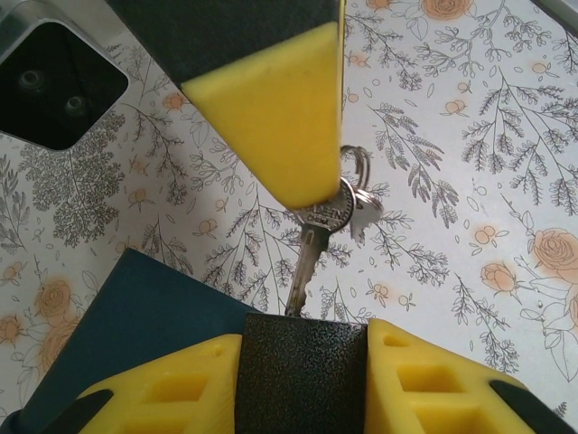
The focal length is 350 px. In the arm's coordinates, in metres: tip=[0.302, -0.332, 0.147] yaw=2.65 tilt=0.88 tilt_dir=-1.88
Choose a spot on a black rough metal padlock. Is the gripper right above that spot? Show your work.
Black rough metal padlock: at (304, 375)
Spot straight below the gripper: (298, 346)
Error right in the picture ≈ 0.004 m
Error up in the picture ≈ -0.007 m
Picture right, in the arm's axes = (cos(yaw), sin(yaw)) = (cos(2.65), sin(2.65)) = (-0.882, 0.472)
Picture up, in the arm's axes = (-sin(yaw), cos(yaw)) = (-0.472, -0.882)
Move = error right × picture right + error up × picture up = 0.004 × (-0.882, 0.472) + (-0.007) × (-0.472, -0.882) = (0.000, 0.008) m
Goal = tip + move = (0.302, -0.332) + (0.000, 0.008) = (0.302, -0.324) m
Length of the move = √(0.000² + 0.008²) = 0.008 m
Lined up (within 0.02 m)? 0.008 < 0.02, so yes
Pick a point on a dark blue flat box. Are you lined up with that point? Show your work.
Dark blue flat box: at (135, 326)
Spot straight below the gripper: (298, 346)
Error right in the picture ≈ -0.052 m
Error up in the picture ≈ 0.008 m
Picture right, in the arm's axes = (cos(yaw), sin(yaw)) = (cos(2.65), sin(2.65)) = (-0.882, 0.472)
Picture up, in the arm's axes = (-sin(yaw), cos(yaw)) = (-0.472, -0.882)
Move = error right × picture right + error up × picture up = -0.052 × (-0.882, 0.472) + 0.008 × (-0.472, -0.882) = (0.042, -0.032) m
Goal = tip + move = (0.302, -0.332) + (0.042, -0.032) = (0.344, -0.364) m
Length of the move = √(0.042² + (-0.032)²) = 0.053 m
Lined up (within 0.02 m)? 0.053 ≥ 0.02, so no
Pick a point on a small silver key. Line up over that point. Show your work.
Small silver key: at (312, 250)
Spot straight below the gripper: (298, 346)
Error right in the picture ≈ 0.006 m
Error up in the picture ≈ 0.024 m
Picture right, in the arm's axes = (cos(yaw), sin(yaw)) = (cos(2.65), sin(2.65)) = (-0.882, 0.472)
Picture up, in the arm's axes = (-sin(yaw), cos(yaw)) = (-0.472, -0.882)
Move = error right × picture right + error up × picture up = 0.006 × (-0.882, 0.472) + 0.024 × (-0.472, -0.882) = (-0.017, -0.018) m
Goal = tip + move = (0.302, -0.332) + (-0.017, -0.018) = (0.285, -0.350) m
Length of the move = √((-0.017)² + (-0.018)²) = 0.025 m
Lined up to begin with (within 0.02 m)? 0.025 ≥ 0.02, so no
